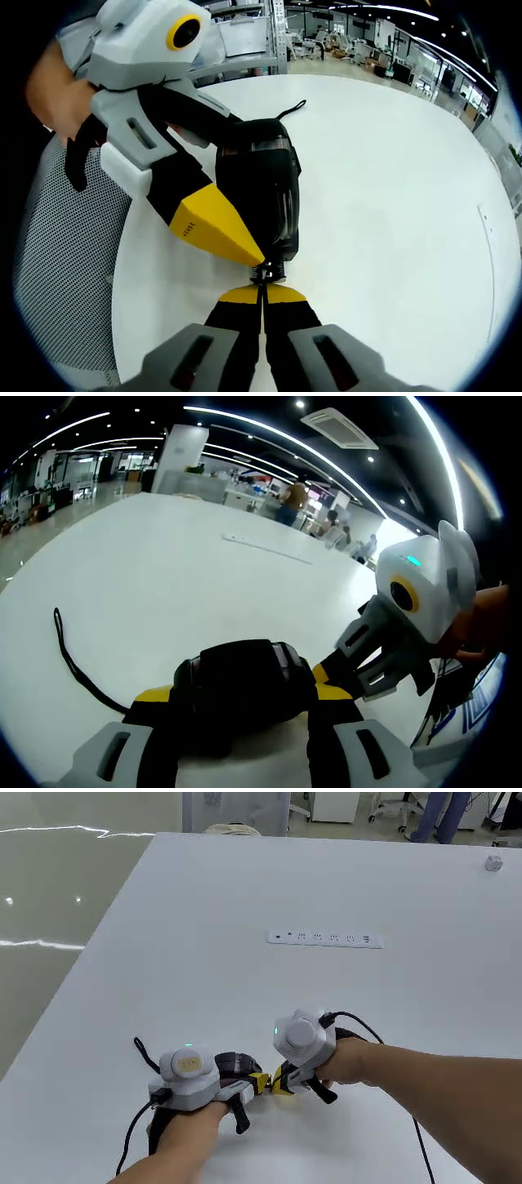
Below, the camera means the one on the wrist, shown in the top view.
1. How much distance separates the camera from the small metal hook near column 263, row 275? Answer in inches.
It's about 4.2 inches away.
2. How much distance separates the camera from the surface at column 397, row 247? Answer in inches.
It's about 4.9 inches away.
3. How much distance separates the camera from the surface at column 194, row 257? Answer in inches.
It's about 5.5 inches away.
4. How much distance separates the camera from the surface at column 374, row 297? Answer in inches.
It's about 4.2 inches away.
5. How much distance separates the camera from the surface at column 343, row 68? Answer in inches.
It's about 104.6 inches away.
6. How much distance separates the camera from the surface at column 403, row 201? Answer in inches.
It's about 5.9 inches away.
